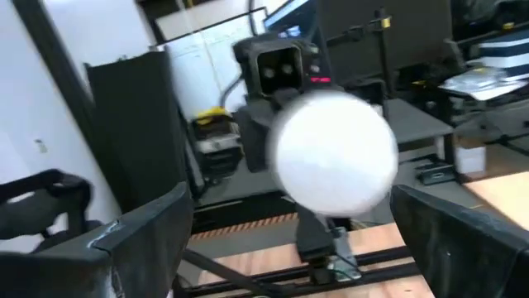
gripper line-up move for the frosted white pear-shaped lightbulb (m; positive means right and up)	0.022, 0.006
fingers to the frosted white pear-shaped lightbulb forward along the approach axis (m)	0.025
